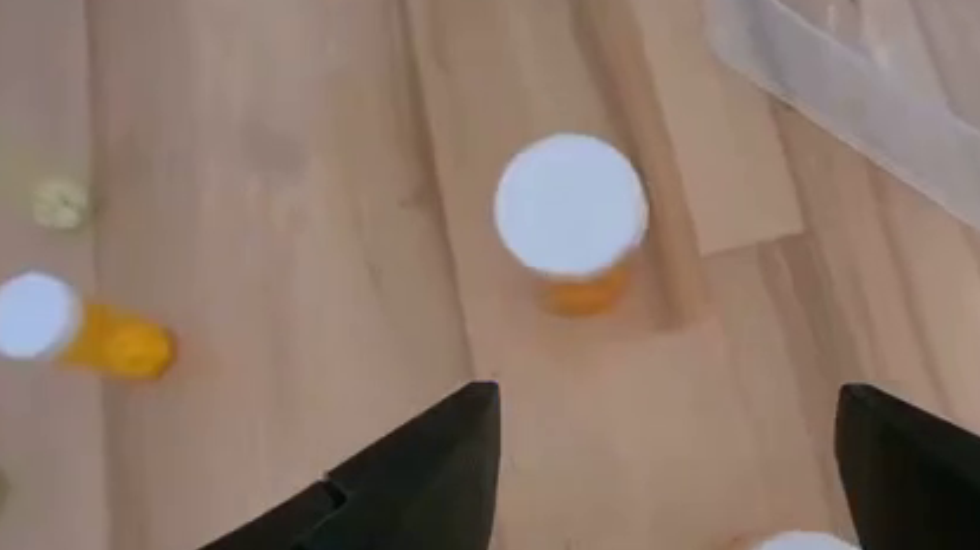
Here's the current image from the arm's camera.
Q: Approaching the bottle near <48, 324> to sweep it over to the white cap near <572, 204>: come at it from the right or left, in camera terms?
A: left
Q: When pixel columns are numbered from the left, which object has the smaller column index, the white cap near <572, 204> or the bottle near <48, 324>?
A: the bottle
